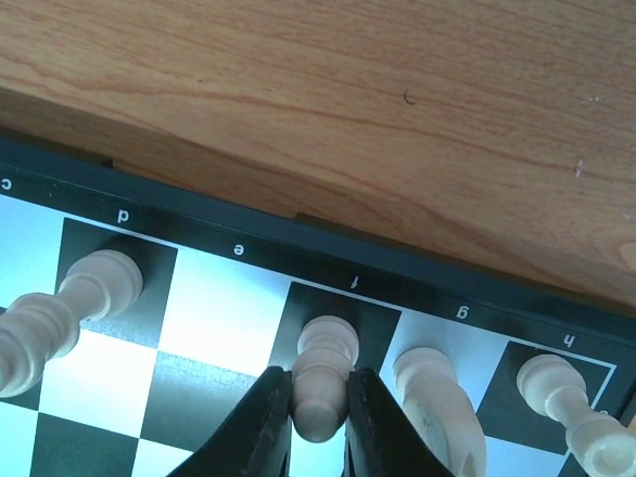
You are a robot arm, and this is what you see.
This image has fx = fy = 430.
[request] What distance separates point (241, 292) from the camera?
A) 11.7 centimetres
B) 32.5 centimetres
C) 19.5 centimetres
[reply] A
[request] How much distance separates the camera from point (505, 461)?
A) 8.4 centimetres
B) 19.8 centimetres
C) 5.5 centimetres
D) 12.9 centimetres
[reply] D
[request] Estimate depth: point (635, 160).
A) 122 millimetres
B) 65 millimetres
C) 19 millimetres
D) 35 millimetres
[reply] A
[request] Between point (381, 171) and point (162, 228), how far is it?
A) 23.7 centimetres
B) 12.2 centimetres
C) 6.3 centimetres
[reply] C
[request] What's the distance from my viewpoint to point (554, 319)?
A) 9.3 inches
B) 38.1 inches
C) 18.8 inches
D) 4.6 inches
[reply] D
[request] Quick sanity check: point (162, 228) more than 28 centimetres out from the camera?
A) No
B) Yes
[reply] A
